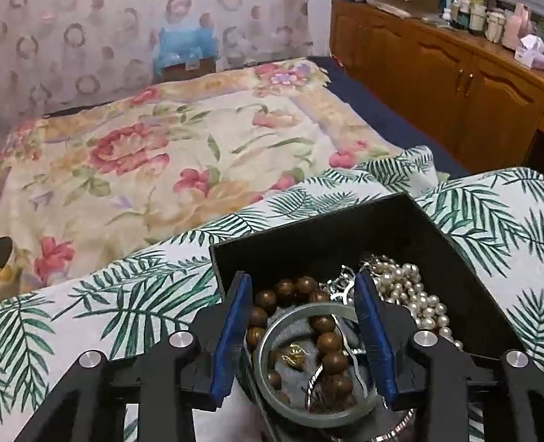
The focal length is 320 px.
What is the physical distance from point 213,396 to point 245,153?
777 mm

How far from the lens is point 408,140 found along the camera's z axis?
0.844 metres

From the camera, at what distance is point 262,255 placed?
0.581 feet

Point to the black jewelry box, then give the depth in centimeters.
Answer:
[320, 231], 18.2 centimeters

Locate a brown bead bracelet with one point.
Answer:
(328, 343)

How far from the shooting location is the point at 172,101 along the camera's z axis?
1044 mm

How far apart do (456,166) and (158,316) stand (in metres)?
0.824

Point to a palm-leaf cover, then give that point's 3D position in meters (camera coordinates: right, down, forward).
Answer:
(110,308), at (-0.117, 0.064, 0.200)

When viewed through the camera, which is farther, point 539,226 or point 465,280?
point 539,226

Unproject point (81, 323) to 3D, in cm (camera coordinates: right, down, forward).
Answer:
(-14.0, 7.5, 19.0)

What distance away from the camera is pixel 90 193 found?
716 millimetres

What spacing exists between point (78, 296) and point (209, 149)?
0.674m

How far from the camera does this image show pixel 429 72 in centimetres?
122.9

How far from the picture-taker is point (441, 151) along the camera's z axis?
786 millimetres

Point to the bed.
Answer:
(161, 159)

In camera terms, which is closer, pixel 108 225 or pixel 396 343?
pixel 396 343

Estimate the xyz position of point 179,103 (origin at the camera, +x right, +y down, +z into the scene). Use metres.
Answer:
(-0.336, -0.412, 1.035)

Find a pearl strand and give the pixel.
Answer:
[412,298]

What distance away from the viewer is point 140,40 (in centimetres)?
149.0

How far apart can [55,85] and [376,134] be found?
179.1 cm

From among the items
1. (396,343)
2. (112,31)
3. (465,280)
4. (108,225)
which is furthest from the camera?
(112,31)

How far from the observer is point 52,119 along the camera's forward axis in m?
0.972
